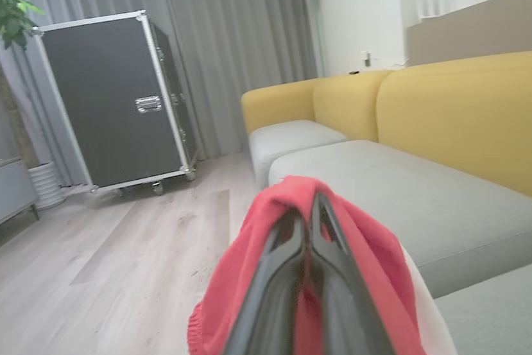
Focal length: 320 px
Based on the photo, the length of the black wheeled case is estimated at 115 centimetres.
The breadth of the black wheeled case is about 74 centimetres.
